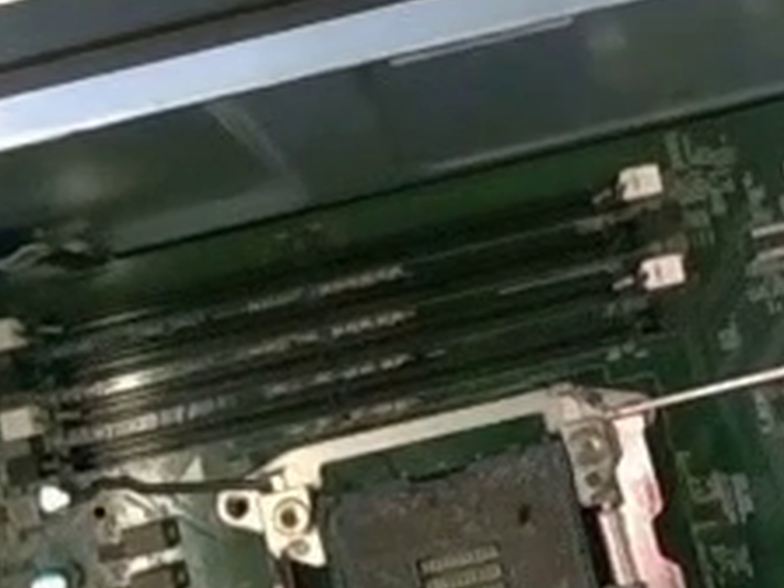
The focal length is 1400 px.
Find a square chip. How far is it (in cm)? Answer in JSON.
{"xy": [477, 547], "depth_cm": 31.7}
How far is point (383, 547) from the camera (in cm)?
31.7
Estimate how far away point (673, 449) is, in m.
0.320
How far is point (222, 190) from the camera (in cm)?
29.8
